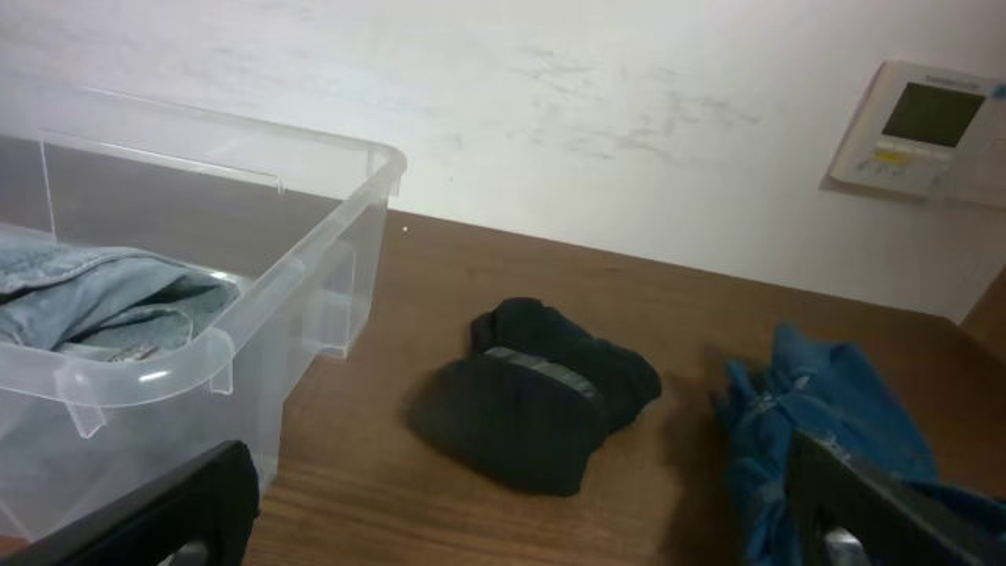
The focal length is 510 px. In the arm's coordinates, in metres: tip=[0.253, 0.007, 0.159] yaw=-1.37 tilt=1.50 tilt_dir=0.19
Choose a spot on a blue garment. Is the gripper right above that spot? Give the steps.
Blue garment: at (819, 393)
Where the gripper would land: below the picture
Offset right in the picture ≈ 0.241 m
Offset up in the picture ≈ 0.200 m
Picture right, in the arm's axes = (cos(yaw), sin(yaw)) = (cos(-1.37), sin(-1.37)) = (0.199, -0.980)
Picture up, in the arm's axes = (-sin(yaw), cos(yaw)) = (0.980, 0.199)
Move = offset right × picture right + offset up × picture up = 0.241 × (0.199, -0.980) + 0.200 × (0.980, 0.199) = (0.244, -0.196) m
Goal = tip + move = (0.253, 0.007) + (0.244, -0.196) = (0.497, -0.189) m
Length of the move = √(0.244² + (-0.196)²) = 0.313 m
Lined up (within 0.02 m)? 0.313 ≥ 0.02, so no
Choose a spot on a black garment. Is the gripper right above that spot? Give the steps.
Black garment: at (505, 414)
Where the gripper would land: below the picture
Offset right in the picture ≈ 0.026 m
Offset up in the picture ≈ 0.158 m
Picture right, in the arm's axes = (cos(yaw), sin(yaw)) = (cos(-1.37), sin(-1.37)) = (0.199, -0.980)
Picture up, in the arm's axes = (-sin(yaw), cos(yaw)) = (0.980, 0.199)
Move = offset right × picture right + offset up × picture up = 0.026 × (0.199, -0.980) + 0.158 × (0.980, 0.199) = (0.160, 0.006) m
Goal = tip + move = (0.253, 0.007) + (0.160, 0.006) = (0.413, 0.013) m
Length of the move = √(0.160² + 0.006²) = 0.160 m
Lined up (within 0.02 m)? 0.160 ≥ 0.02, so no
